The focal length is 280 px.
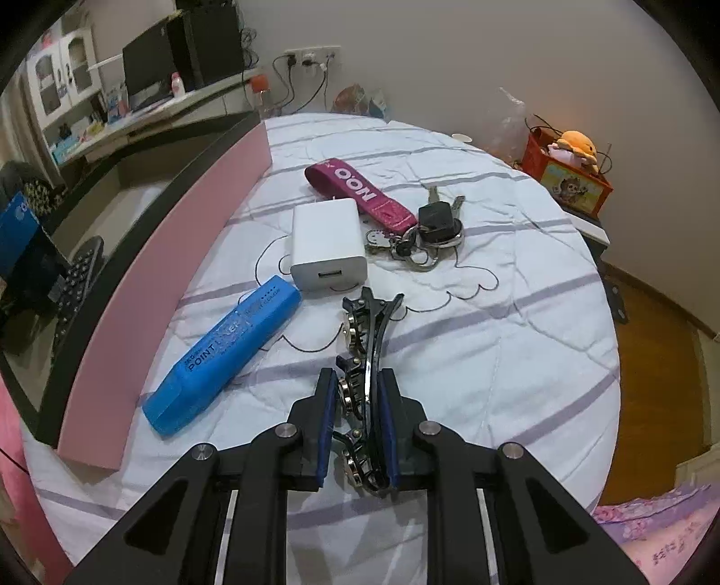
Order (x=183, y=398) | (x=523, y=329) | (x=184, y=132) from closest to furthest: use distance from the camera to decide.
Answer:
1. (x=183, y=398)
2. (x=523, y=329)
3. (x=184, y=132)

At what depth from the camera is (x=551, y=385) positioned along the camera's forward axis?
0.361 ft

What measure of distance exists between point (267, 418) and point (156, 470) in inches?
2.71

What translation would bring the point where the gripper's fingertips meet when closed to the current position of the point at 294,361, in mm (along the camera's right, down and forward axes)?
(-30, -11, -1)

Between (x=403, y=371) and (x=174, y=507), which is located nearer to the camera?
(x=174, y=507)

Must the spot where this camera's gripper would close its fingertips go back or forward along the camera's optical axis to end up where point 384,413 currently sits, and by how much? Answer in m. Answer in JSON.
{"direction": "back", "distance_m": 0.042}

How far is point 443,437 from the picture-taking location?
2.81 inches

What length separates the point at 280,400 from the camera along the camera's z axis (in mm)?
117

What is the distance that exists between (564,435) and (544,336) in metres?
0.06

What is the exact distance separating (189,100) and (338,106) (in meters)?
0.55

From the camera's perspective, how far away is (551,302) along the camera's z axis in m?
0.14

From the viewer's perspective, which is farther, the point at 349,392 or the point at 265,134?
the point at 265,134

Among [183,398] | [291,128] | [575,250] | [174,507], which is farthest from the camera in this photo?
[291,128]

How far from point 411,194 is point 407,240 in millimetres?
65

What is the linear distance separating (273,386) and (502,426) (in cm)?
10.6

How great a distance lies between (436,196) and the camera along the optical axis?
0.641 feet

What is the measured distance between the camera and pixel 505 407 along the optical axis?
0.11 m

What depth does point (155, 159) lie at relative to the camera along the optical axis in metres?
0.23

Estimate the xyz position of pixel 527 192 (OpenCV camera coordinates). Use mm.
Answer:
(159, -106, 203)

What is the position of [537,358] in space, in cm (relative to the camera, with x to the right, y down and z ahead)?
(9.5, 2.6, 11.9)

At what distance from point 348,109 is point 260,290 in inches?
40.22

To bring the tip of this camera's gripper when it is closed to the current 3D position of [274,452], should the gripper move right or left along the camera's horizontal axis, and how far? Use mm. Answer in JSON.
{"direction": "left", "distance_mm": 23}

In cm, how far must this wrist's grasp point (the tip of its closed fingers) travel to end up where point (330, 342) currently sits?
2.4

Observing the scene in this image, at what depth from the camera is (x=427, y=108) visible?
823 mm

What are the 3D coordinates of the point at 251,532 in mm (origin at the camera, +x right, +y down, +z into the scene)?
(-22, 47, 41)

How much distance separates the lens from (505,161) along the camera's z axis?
819 mm

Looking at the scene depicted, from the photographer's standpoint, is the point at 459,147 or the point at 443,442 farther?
the point at 459,147
